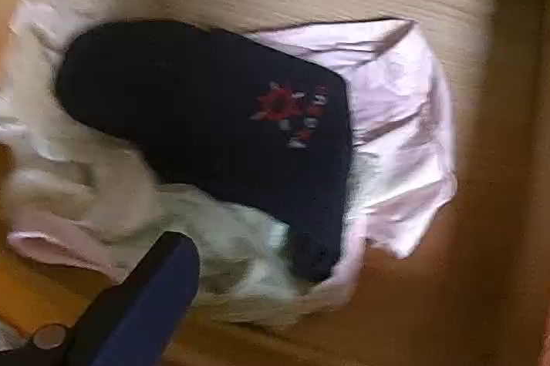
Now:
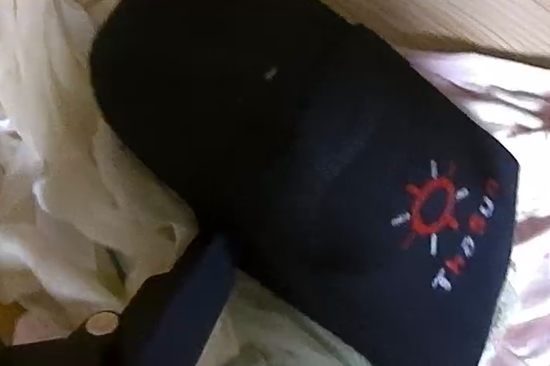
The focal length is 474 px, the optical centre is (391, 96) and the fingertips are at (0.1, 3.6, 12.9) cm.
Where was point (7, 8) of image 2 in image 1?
[13, 67]
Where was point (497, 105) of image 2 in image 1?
[342, 52]
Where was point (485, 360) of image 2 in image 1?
[360, 219]
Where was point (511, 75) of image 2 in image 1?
[349, 32]
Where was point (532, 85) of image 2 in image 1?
[368, 35]
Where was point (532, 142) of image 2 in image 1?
[368, 68]
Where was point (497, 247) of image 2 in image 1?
[338, 125]
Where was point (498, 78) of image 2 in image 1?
[341, 37]
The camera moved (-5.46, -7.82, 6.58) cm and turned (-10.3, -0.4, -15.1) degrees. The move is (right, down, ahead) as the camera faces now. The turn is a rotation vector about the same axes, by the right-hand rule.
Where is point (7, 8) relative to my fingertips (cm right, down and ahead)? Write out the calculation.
Same point in image 1: (13, 67)
Lens distortion: too large to triangulate
Depth ≈ 13.7 cm
Right of the camera ≈ -15.0 cm
Down from the camera ≈ -3.4 cm
From the fingertips = (right, down, depth) − fingertips = (-15.0, -3.4, 13.7) − (0.1, 3.6, 12.9) = (-15.1, -7.0, 0.8) cm
Between the fingers? no
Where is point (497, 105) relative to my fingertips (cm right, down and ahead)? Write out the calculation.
Same point in image 1: (342, 52)
Lens distortion: small
Without the rotation = (342, 52) rotated by (10.3, 0.4, 15.1) degrees = (369, -47)
Shift in y = -47 − 105 = -152 px
Pixels from centre = -47 − 96 = -143 px
Depth = (focal length × move down − pixels from centre × move ahead) / shift = (474 × (-7.82) − (-143) × 6.58) / (-152) = (-3706.68 − (-940.94)) / (-152) = -2765.74 / (-152) = 18.2 cm
Right of the camera = (x − centre x) × depth / focal length = (497 − 391) × 18.2 / 474 = 4.1 cm
Down from the camera = (y − centre y) × depth / focal length = (105 − 96) × 18.2 / 474 = 0.3 cm
From the fingertips = (right, down, depth) − fingertips = (4.1, 0.3, 18.2) − (0.1, 3.6, 12.9) = (4.0, -3.3, 5.3) cm
Between the fingers? no
